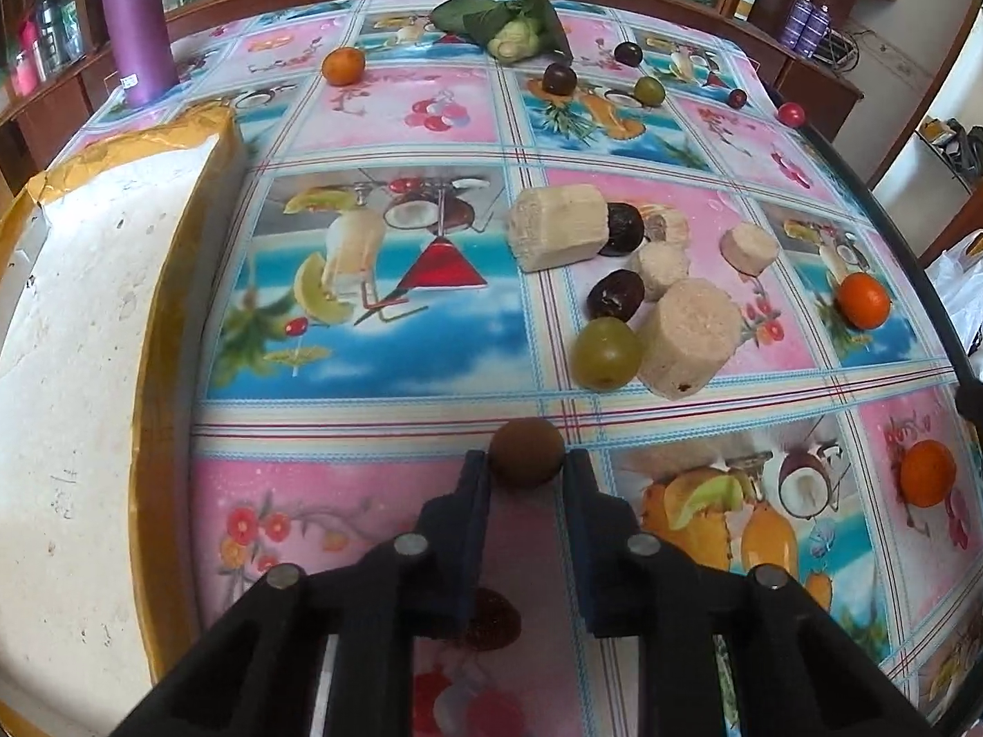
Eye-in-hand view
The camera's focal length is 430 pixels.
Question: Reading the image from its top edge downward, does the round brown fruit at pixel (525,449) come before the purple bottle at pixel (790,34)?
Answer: no

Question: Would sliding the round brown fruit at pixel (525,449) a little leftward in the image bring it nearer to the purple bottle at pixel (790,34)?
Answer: no

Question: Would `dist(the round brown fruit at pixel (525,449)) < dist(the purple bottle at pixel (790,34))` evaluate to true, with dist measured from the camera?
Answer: yes

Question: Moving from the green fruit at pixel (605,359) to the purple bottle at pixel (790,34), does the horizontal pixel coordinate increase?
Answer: yes

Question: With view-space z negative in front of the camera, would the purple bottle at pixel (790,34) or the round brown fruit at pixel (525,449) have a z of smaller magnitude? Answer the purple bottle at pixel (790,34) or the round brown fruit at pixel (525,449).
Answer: the round brown fruit

